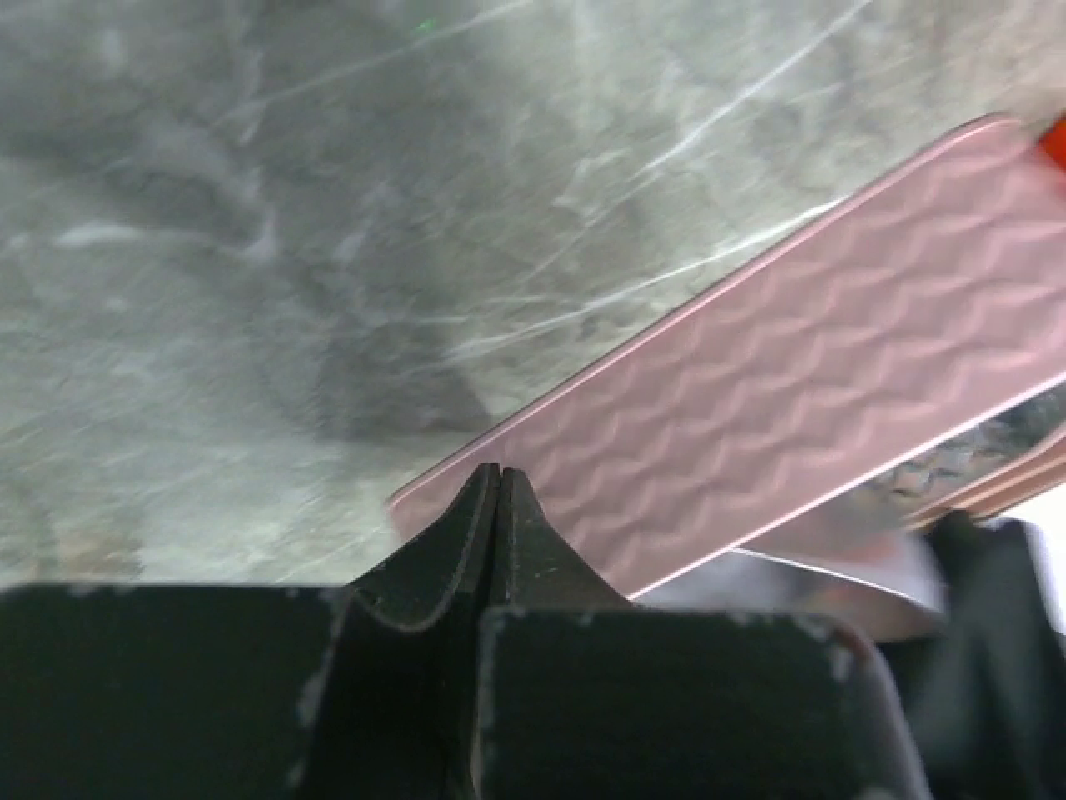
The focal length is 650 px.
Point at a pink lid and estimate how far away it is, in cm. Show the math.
Location: (800, 369)
Edges: (697, 298), (824, 500)
Size in pixels = sqrt((824 - 697)^2 + (500 - 298)^2) = 239 px
True size ≈ 4.9 cm
Depth = focal length * true size / size in pixels = 650 * 4.9 / 239 = 13.3 cm
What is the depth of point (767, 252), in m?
0.137
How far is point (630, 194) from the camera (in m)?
0.107
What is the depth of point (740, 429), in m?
0.134
